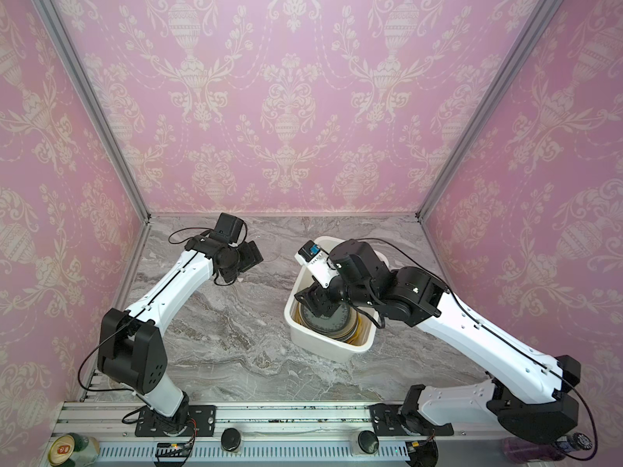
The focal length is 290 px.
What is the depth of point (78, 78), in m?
0.818
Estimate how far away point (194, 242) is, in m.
0.608
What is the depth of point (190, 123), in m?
0.958
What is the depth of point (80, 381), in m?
0.430
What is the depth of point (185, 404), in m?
0.673
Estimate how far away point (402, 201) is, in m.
1.224
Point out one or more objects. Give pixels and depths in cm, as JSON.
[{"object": "aluminium base rail", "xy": [342, 427], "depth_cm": 75.0}]
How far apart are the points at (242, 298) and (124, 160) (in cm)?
66.4
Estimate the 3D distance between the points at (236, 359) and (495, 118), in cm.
108.2
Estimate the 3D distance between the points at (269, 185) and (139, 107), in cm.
51.7
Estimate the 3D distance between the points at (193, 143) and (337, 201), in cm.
61.1
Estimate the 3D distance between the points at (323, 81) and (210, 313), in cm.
80.0
